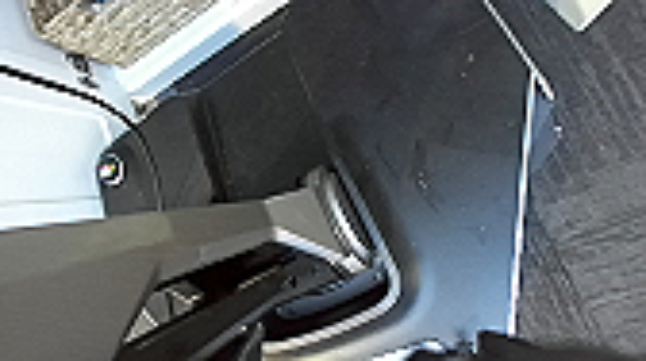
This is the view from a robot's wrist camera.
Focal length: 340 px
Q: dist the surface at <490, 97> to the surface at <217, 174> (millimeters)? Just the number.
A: 383
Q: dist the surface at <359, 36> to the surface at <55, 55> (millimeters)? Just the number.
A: 628
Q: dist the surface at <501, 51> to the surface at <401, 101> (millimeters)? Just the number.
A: 118
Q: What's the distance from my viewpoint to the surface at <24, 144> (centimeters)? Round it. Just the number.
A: 56
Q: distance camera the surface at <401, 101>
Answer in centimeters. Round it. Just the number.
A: 41
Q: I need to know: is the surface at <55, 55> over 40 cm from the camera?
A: yes
